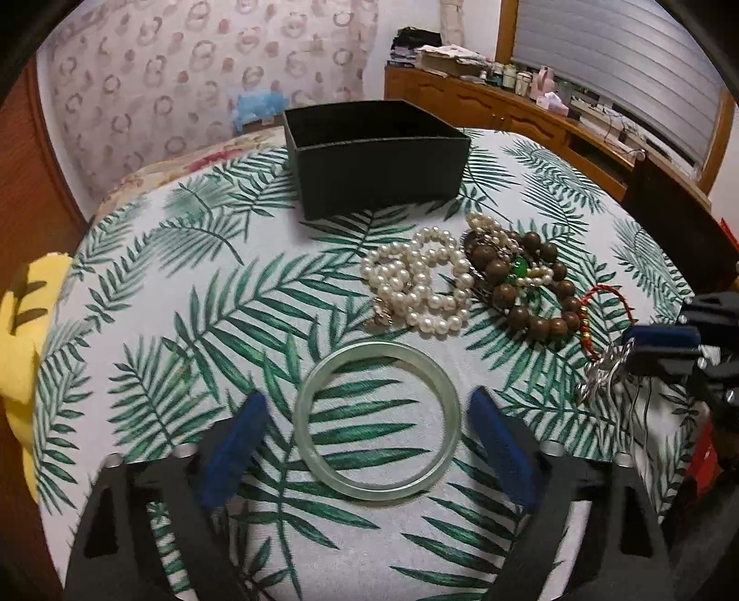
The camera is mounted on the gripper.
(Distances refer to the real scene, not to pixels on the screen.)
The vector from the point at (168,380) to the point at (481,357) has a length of 16.3 centimetres.
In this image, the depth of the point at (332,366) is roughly 12.9 centimetres.
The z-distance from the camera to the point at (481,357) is 13.4 centimetres.
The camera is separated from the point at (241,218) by 19.7 centimetres.
